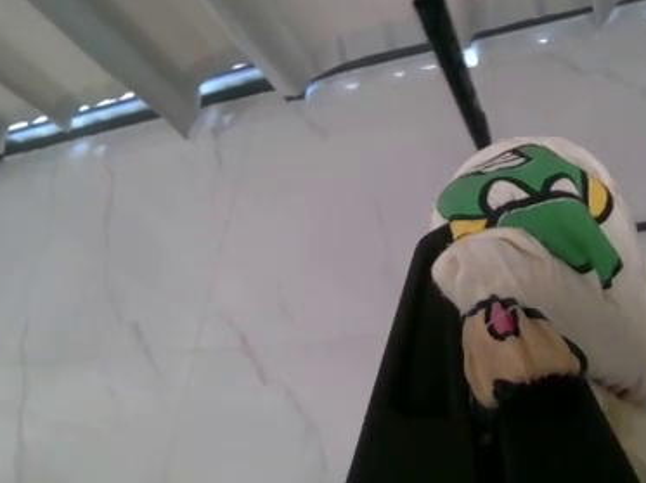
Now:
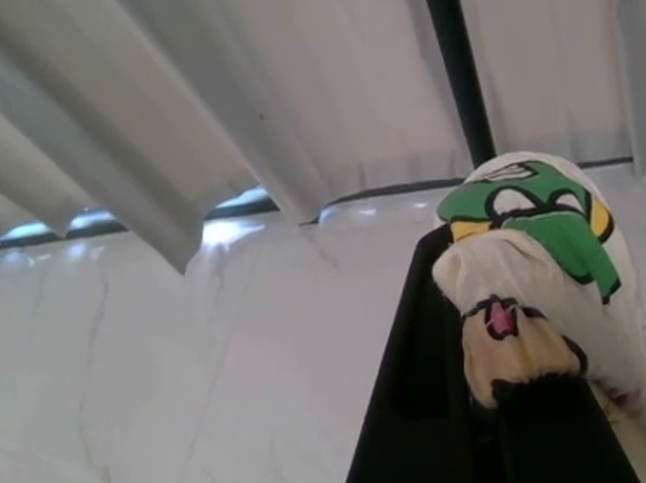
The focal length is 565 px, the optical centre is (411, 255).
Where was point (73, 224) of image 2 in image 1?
[74, 122]
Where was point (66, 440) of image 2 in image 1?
[97, 306]
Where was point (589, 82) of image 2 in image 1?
out of view
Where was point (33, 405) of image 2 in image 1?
[63, 282]
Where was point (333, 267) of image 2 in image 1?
[321, 135]
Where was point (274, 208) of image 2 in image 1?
[262, 89]
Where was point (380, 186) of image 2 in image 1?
[359, 56]
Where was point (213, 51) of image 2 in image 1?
out of view
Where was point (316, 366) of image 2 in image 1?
[312, 219]
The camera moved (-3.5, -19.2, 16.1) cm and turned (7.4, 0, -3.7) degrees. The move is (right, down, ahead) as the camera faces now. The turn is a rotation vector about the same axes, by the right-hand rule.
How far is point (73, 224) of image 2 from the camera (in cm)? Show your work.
In image 1: (74, 122)
Lens distortion: small
Corrected for the turn = (74, 122) rotated by (-7.4, 0, 3.7) degrees = (89, 176)
Parallax in y = 176 - 224 = -48 px
Pixels from centre = 176 - 255 = -79 px
Depth = (focal length · move down - pixels from centre · move ahead) / parallax = (565 · (-19.2) - (-79) · 16.1) / (-48) = (-10848 - (-1271.9)) / (-48) = -9576.1 / (-48) = 199.5 cm
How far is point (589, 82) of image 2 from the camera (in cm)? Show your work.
In image 1: out of view, so can't triangulate
Depth ≈ 132.7 cm
